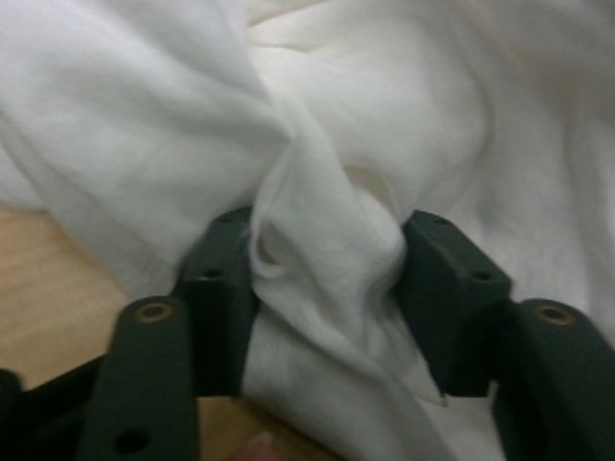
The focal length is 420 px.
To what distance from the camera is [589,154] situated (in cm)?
11.1

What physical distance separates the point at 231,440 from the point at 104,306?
4.0 cm

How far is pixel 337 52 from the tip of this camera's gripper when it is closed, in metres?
0.06

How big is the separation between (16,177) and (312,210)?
70 millimetres

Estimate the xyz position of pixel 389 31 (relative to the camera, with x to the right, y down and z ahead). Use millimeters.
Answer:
(23, -56, 118)

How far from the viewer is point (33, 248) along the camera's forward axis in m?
0.10

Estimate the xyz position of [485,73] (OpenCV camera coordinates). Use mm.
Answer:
(49, -44, 118)

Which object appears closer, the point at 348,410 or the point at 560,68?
the point at 348,410

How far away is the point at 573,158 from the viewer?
11.2 cm

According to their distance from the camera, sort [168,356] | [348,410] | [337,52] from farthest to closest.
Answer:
[337,52], [348,410], [168,356]

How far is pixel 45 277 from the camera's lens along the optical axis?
0.362 ft

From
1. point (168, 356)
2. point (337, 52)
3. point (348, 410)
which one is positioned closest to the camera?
point (168, 356)

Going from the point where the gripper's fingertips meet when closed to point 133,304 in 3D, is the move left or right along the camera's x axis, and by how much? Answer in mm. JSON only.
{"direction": "left", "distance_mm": 35}

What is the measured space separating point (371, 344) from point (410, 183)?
0.04 meters

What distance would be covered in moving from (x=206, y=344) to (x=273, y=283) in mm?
23

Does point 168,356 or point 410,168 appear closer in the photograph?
point 168,356

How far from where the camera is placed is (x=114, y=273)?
0.301ft

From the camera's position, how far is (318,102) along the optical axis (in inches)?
3.96

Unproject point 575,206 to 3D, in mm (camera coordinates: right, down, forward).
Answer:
(67, -6, 107)

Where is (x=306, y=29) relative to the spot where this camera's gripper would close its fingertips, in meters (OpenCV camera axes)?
(-0.005, -0.063, 0.001)

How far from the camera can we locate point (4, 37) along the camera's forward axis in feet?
0.29

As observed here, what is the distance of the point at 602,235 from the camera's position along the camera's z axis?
0.10 meters

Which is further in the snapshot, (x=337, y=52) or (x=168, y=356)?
(x=337, y=52)

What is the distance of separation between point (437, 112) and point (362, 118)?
0.02 meters

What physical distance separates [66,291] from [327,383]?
0.229 feet

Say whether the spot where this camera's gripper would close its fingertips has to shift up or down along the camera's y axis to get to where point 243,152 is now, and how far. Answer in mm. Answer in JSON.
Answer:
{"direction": "up", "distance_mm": 25}

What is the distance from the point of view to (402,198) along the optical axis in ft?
0.33
